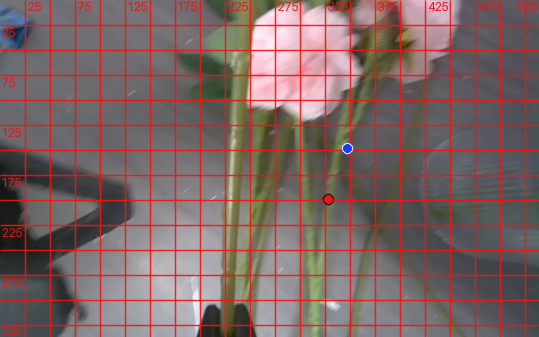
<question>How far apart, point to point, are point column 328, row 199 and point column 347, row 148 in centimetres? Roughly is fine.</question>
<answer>Around 4 cm.</answer>
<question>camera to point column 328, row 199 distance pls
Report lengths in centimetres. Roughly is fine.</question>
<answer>Around 24 cm.</answer>
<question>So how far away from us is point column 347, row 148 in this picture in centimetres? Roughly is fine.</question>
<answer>Around 24 cm.</answer>
